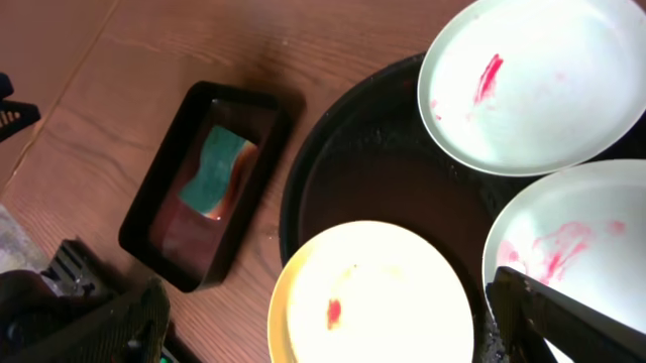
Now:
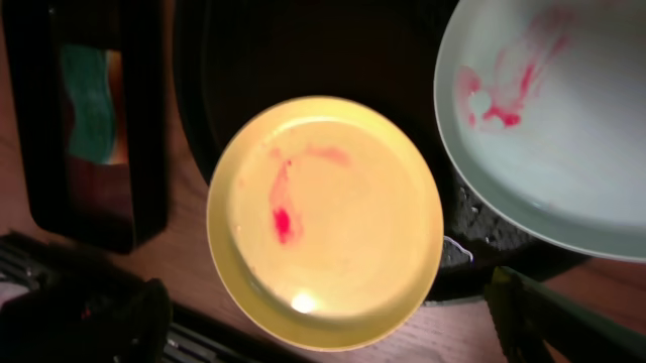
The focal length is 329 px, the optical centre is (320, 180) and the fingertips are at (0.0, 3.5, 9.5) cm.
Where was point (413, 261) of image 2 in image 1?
out of view
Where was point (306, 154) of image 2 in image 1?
[370, 264]
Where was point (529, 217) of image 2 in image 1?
out of view
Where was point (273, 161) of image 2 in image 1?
[342, 263]
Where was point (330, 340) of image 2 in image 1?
out of view
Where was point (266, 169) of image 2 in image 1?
[336, 267]
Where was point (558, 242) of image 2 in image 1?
out of view
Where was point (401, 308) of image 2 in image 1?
out of view
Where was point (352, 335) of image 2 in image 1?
out of view
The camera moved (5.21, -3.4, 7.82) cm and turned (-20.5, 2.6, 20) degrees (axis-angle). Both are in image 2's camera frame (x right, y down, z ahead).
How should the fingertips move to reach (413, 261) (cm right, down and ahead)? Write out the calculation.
Same point in image 1: out of view, so can't triangulate
Depth ≈ 23.0 cm
Right of the camera = (x - centre x) · depth / focal length = (413 - 320) · 23.0 / 329 = 6.5 cm
Down from the camera = (y - centre y) · depth / focal length = (261 - 180) · 23.0 / 329 = 5.7 cm
From the fingertips = (right, down, depth) - fingertips = (6.5, 5.7, 23.0) - (0.0, 3.5, 9.5) = (6.5, 2.2, 13.5) cm
If I closed now, would that point be between the fingertips? no
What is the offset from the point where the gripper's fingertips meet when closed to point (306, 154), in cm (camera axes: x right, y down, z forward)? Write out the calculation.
Same point in image 1: (370, 264)
Lens distortion: small
Without the rotation = (370, 264) rotated by (20.5, -2.6, -20) degrees = (359, 128)
Disparity in x = 359 - 306 = 53 px
Pixels from centre = 359 - 320 = 39 px
Depth = (focal length · move right - pixels from centre · move ahead) / disparity = (329 · 5.21 - 39 · 7.82) / 53 = (1714.09 - 304.98) / 53 = 1409.11 / 53 = 26.6 cm
Right of the camera = (x - centre x) · depth / focal length = (306 - 320) · 26.6 / 329 = -1.1 cm
Down from the camera = (y - centre y) · depth / focal length = (154 - 180) · 26.6 / 329 = -2.1 cm
From the fingertips = (right, down, depth) - fingertips = (-1.1, -2.1, 26.6) - (0.0, 3.5, 9.5) = (-1.1, -5.6, 17.1) cm
If I closed now, would that point be between the fingertips? no
